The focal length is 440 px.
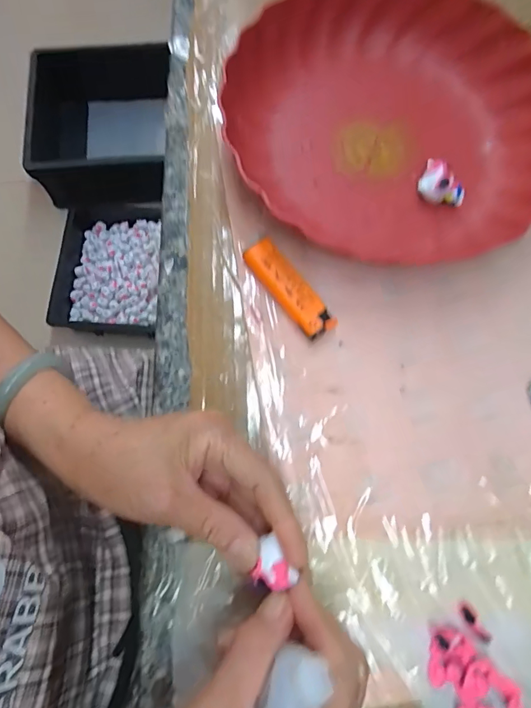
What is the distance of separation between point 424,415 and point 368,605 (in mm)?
120

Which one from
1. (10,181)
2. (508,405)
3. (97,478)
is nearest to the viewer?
(97,478)

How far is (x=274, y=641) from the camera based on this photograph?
20.8cm

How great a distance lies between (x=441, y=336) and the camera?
31.5cm

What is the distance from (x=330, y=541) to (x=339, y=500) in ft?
0.080

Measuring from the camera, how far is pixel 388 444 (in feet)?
0.967

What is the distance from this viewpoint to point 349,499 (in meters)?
0.285

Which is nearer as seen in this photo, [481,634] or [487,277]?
[481,634]

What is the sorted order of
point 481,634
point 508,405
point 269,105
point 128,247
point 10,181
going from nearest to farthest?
point 481,634 → point 508,405 → point 269,105 → point 128,247 → point 10,181

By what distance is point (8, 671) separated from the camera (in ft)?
0.629

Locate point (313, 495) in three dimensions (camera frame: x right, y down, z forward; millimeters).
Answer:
(29, 88, 284)

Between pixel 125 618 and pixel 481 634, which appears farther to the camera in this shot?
pixel 125 618

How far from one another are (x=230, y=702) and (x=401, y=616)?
0.117 metres

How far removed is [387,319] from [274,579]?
18.3 cm

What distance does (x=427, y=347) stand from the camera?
314mm

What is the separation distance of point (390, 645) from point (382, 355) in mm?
172

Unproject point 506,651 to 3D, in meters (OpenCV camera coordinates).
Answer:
(0.135, 0.168, 0.266)

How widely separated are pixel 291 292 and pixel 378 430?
109 millimetres

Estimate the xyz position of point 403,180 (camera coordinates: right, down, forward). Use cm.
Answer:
(10.7, -13.6, 34.6)

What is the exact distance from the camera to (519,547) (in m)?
0.283

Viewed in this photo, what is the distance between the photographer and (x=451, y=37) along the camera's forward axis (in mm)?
362

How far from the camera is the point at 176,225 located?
33.4 centimetres

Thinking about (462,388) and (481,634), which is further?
(462,388)
